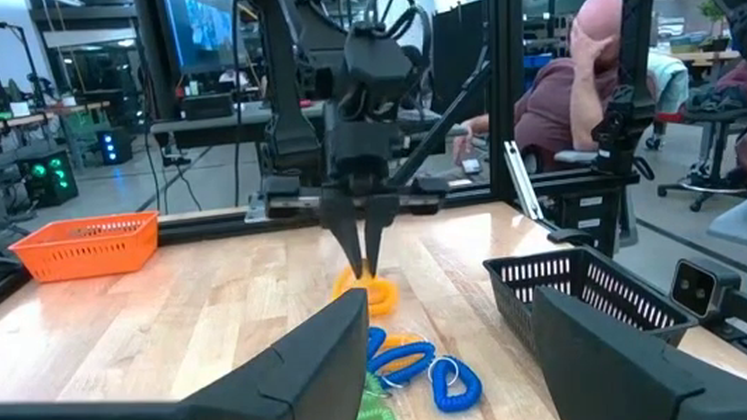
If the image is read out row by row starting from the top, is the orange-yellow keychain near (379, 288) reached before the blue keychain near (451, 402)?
yes
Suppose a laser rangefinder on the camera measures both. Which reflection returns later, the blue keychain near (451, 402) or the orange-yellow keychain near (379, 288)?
the orange-yellow keychain
